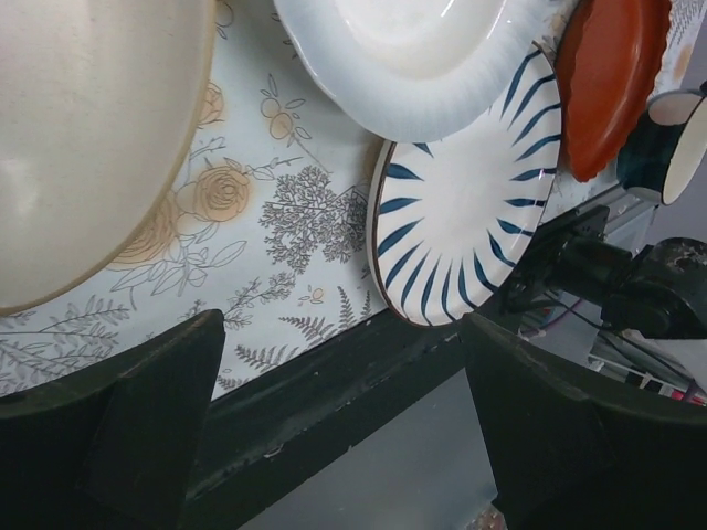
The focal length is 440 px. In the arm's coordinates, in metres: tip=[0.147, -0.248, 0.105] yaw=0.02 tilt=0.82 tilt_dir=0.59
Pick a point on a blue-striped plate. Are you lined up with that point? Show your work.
Blue-striped plate: at (457, 203)
Where the gripper would land if lowered straight down: (221, 244)
Gap right in the image ≈ 0.174 m
Gap up in the image ≈ -0.014 m (as if seen from straight overhead; perspective puts the point's pixel above the landing spot)
Image right, in the arm's axes = (cos(yaw), sin(yaw)) = (cos(0.02), sin(0.02)) = (1.000, 0.020)
Image up, in the arm's axes = (-sin(yaw), cos(yaw)) = (-0.020, 1.000)
Move = gap right × image right + gap up × image up = 0.174 × (1.000, 0.020) + (-0.014) × (-0.020, 1.000) = (0.174, -0.011) m
Goal = tip + move = (0.147, -0.248) + (0.174, -0.011) = (0.321, -0.259) m
Distance to move = √(0.174² + (-0.011)²) = 0.174 m
Lined up (within 0.02 m)? 0.174 ≥ 0.02, so no
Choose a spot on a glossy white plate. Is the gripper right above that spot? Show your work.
Glossy white plate: at (104, 76)
Where the gripper would land if lowered straight down: (221, 244)
Gap right in the image ≈ -0.040 m
Gap up in the image ≈ 0.077 m
Image right, in the arm's axes = (cos(yaw), sin(yaw)) = (cos(0.02), sin(0.02)) = (1.000, 0.020)
Image up, in the arm's axes = (-sin(yaw), cos(yaw)) = (-0.020, 1.000)
Move = gap right × image right + gap up × image up = -0.040 × (1.000, 0.020) + 0.077 × (-0.020, 1.000) = (-0.042, 0.076) m
Goal = tip + move = (0.147, -0.248) + (-0.042, 0.076) = (0.105, -0.172) m
Distance to move = √((-0.042)² + 0.076²) = 0.087 m
Lined up (within 0.02 m)? 0.087 ≥ 0.02, so no
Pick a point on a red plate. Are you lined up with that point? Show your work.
Red plate: at (614, 41)
Where the gripper would land if lowered straight down: (221, 244)
Gap right in the image ≈ 0.372 m
Gap up in the image ≈ 0.092 m
Image right, in the arm's axes = (cos(yaw), sin(yaw)) = (cos(0.02), sin(0.02)) = (1.000, 0.020)
Image up, in the arm's axes = (-sin(yaw), cos(yaw)) = (-0.020, 1.000)
Move = gap right × image right + gap up × image up = 0.372 × (1.000, 0.020) + 0.092 × (-0.020, 1.000) = (0.370, 0.099) m
Goal = tip + move = (0.147, -0.248) + (0.370, 0.099) = (0.517, -0.149) m
Distance to move = √(0.370² + 0.099²) = 0.383 m
Lined up (within 0.02 m)? 0.383 ≥ 0.02, so no
